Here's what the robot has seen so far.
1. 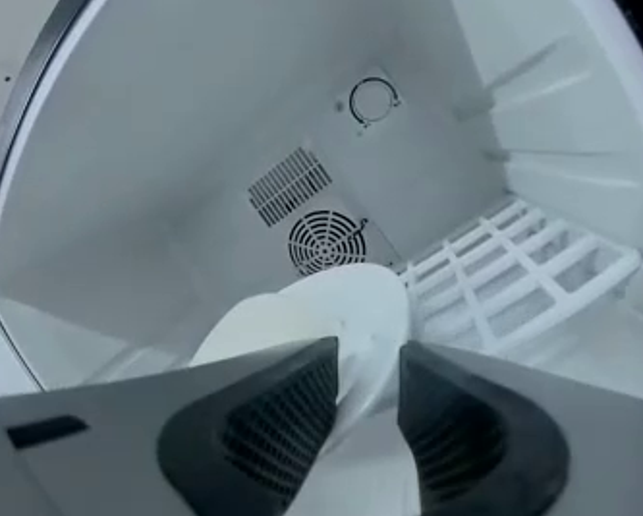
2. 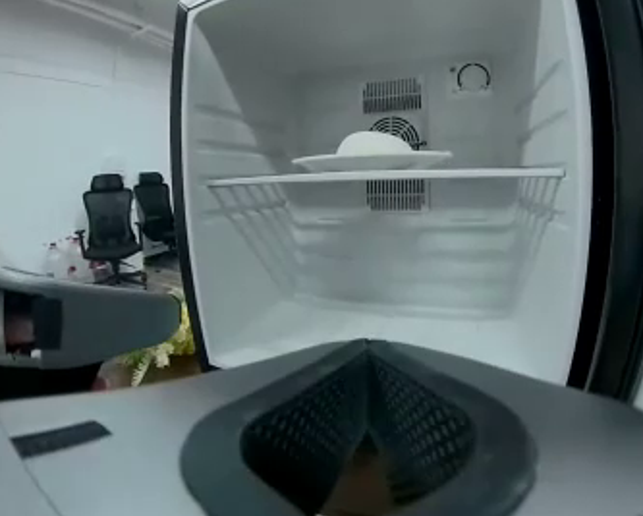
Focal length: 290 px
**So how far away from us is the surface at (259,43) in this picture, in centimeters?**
31.6 centimetres

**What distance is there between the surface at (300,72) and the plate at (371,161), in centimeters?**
28.7 centimetres

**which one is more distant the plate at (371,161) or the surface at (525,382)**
The plate at (371,161)

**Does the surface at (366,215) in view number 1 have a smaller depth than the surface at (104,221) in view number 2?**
Yes

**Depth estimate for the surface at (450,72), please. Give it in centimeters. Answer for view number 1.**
14.9 centimetres

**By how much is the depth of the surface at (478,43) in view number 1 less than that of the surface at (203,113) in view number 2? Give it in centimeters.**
21.0 centimetres

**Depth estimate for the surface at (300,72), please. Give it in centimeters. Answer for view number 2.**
42.0 centimetres

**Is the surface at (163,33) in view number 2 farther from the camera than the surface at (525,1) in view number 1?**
Yes

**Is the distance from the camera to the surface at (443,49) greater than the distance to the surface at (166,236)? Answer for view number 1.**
No

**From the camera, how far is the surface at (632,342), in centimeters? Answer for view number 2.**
13.2 centimetres

